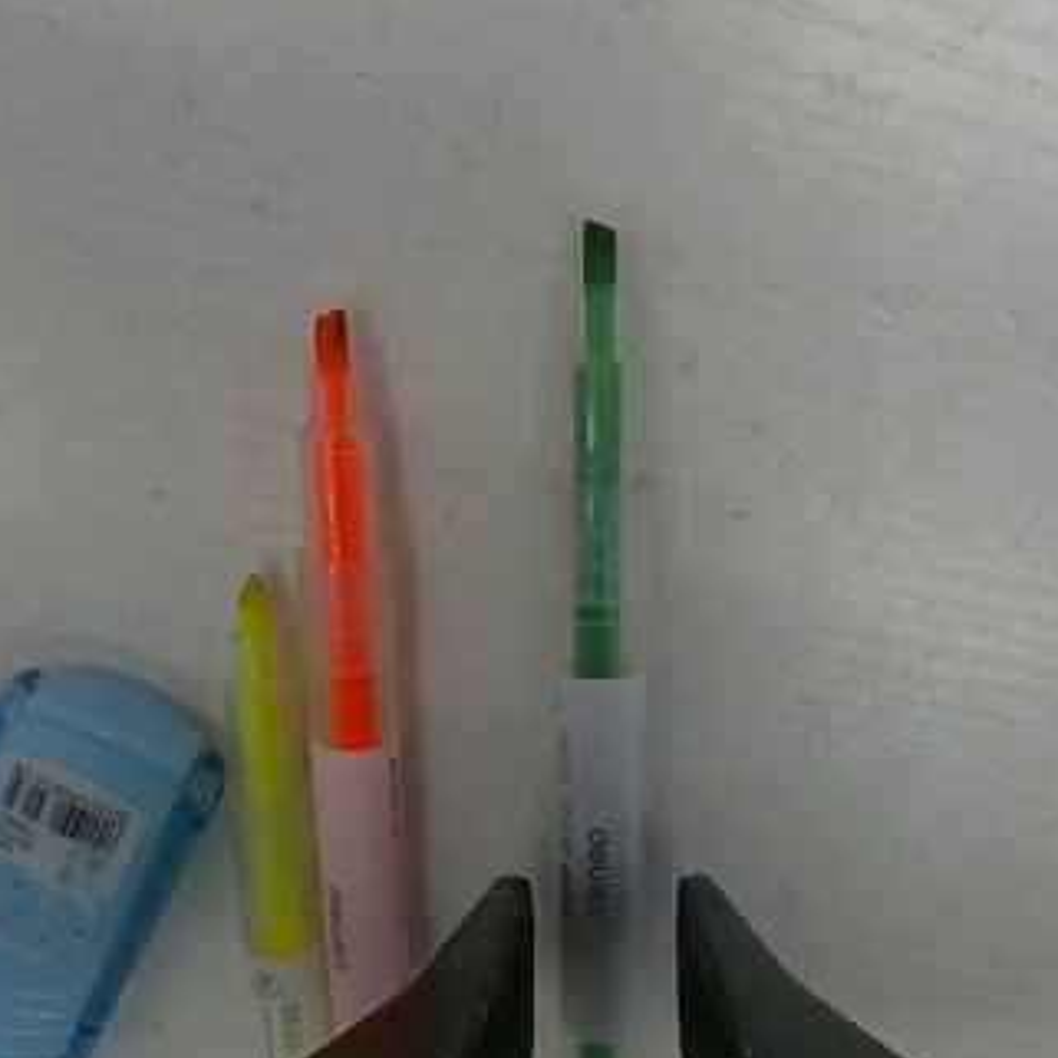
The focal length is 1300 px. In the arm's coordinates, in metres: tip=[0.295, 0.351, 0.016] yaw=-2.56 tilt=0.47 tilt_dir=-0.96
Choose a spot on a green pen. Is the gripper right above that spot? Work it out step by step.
Green pen: pixel (598, 703)
Going straight down, the gripper lands at: (608, 870)
Error right in the picture ≈ 0.000 m
Error up in the picture ≈ 0.022 m
Picture right, in the arm's axes = (cos(yaw), sin(yaw)) = (cos(-2.56), sin(-2.56)) = (-0.836, -0.549)
Picture up, in the arm's axes = (-sin(yaw), cos(yaw)) = (0.549, -0.836)
Move = error right × picture right + error up × picture up = 0.000 × (-0.836, -0.549) + 0.022 × (0.549, -0.836) = (0.012, -0.018) m
New position = tip + move = (0.295, 0.351) + (0.012, -0.018) = (0.307, 0.333) m
Length of the move = √(0.012² + (-0.018)²) = 0.022 m
Lined up (within 0.02 m)? 0.022 ≥ 0.02, so no
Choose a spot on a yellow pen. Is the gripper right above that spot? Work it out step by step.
Yellow pen: pixel (275, 835)
Going straight down, the gripper lands at: (608, 870)
Error right in the picture ≈ -0.037 m
Error up in the picture ≈ 0.006 m
Picture right, in the arm's axes = (cos(yaw), sin(yaw)) = (cos(-2.56), sin(-2.56)) = (-0.836, -0.549)
Picture up, in the arm's axes = (-sin(yaw), cos(yaw)) = (0.549, -0.836)
Move = error right × picture right + error up × picture up = -0.037 × (-0.836, -0.549) + 0.006 × (0.549, -0.836) = (0.034, 0.015) m
New position = tip + move = (0.295, 0.351) + (0.034, 0.015) = (0.329, 0.366) m
Length of the move = √(0.034² + 0.015²) = 0.037 m
Lined up (within 0.02 m)? 0.037 ≥ 0.02, so no
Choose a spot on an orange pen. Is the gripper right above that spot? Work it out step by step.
Orange pen: pixel (354, 763)
Going straight down, the gripper lands at: (608, 870)
Error right in the picture ≈ -0.027 m
Error up in the picture ≈ 0.015 m
Picture right, in the arm's axes = (cos(yaw), sin(yaw)) = (cos(-2.56), sin(-2.56)) = (-0.836, -0.549)
Picture up, in the arm's axes = (-sin(yaw), cos(yaw)) = (0.549, -0.836)
Move = error right × picture right + error up × picture up = -0.027 × (-0.836, -0.549) + 0.015 × (0.549, -0.836) = (0.031, 0.002) m
New position = tip + move = (0.295, 0.351) + (0.031, 0.002) = (0.326, 0.353) m
Length of the move = √(0.031² + 0.002²) = 0.031 m
Lined up (within 0.02 m)? 0.031 ≥ 0.02, so no
